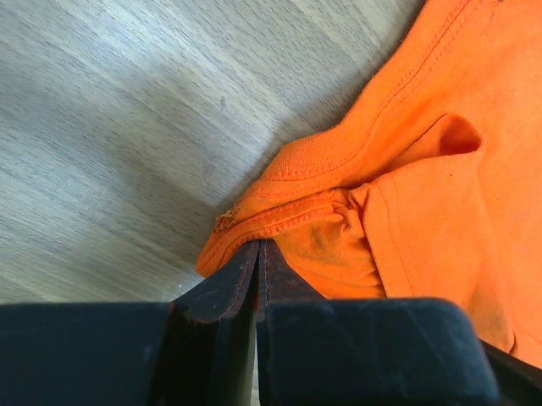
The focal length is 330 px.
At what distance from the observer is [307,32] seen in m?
0.133

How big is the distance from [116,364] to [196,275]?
0.120 meters

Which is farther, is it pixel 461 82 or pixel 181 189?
pixel 461 82

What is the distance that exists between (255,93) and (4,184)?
9.6 cm

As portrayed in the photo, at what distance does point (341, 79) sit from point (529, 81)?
0.358 ft

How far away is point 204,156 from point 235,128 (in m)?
0.017

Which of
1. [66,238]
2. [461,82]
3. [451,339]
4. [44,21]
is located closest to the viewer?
[451,339]

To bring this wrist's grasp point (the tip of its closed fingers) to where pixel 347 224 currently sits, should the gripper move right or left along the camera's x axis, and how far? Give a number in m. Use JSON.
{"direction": "right", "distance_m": 0.039}

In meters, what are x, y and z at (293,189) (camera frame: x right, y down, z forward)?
(0.008, -0.008, 0.140)

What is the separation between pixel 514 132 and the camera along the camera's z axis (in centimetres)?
17.9

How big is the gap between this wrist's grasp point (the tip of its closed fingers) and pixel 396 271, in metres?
0.071

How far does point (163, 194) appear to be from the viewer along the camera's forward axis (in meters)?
0.133

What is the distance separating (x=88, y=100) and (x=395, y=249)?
0.145m

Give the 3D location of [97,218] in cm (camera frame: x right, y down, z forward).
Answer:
(-6.8, 0.4, 12.7)

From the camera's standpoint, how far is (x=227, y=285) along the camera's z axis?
90 mm

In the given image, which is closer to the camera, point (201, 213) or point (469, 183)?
point (201, 213)

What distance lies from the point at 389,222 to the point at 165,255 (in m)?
0.102

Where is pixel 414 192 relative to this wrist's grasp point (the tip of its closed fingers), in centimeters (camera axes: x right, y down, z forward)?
(7.3, -2.4, 0.8)

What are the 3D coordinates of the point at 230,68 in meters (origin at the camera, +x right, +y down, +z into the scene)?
(-0.016, -0.054, 0.128)

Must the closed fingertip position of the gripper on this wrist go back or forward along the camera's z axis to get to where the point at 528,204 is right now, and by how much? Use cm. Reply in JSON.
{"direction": "forward", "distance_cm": 5.1}

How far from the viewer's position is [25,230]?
12.0 cm

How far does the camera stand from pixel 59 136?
115mm

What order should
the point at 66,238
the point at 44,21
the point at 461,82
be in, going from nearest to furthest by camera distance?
the point at 44,21, the point at 66,238, the point at 461,82

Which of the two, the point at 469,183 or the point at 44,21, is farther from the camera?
the point at 469,183

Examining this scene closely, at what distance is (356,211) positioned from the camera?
0.489ft

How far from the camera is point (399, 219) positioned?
0.518 feet

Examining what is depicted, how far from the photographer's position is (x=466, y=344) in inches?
1.28
